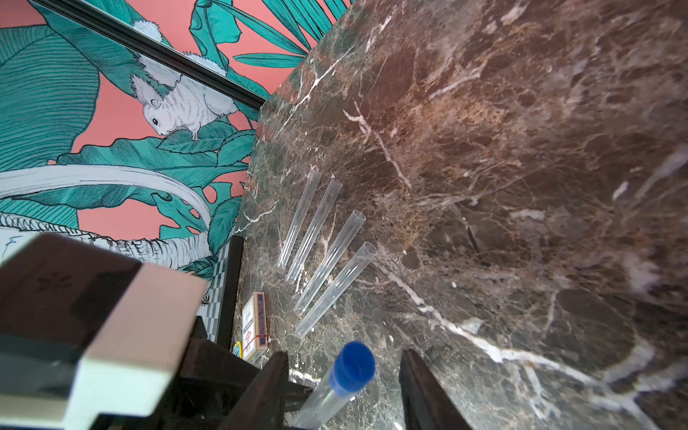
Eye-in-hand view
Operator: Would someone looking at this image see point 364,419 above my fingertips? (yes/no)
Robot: no
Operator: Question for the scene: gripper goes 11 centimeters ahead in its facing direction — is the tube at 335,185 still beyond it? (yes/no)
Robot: yes
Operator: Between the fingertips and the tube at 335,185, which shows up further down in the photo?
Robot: the fingertips
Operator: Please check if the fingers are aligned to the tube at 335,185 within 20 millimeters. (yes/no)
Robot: yes
